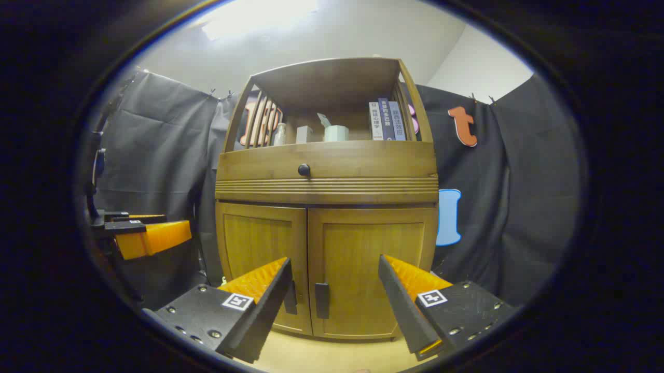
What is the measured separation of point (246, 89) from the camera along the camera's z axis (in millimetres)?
458

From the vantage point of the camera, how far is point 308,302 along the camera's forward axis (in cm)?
30.3

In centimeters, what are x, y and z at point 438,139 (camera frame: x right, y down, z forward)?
(51.5, -28.0, 66.0)

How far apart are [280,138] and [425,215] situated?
50.9 cm

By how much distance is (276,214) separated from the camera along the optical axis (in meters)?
0.323

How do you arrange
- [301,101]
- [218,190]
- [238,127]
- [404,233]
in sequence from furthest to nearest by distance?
1. [301,101]
2. [238,127]
3. [218,190]
4. [404,233]

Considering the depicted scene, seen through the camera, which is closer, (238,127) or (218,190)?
(218,190)

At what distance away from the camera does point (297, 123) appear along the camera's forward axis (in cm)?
74.3

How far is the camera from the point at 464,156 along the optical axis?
2.022ft

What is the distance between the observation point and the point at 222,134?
2.401 feet

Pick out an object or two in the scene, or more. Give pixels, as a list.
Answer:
- light wooden floor (332, 355)

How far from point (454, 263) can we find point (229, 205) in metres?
0.914

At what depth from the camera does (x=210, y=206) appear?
2.152ft

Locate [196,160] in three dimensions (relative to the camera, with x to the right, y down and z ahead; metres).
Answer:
(-0.677, -0.169, 0.610)

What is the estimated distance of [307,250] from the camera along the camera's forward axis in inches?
12.29

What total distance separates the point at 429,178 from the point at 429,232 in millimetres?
121

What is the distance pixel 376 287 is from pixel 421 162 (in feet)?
1.000

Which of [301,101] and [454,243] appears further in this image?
[301,101]
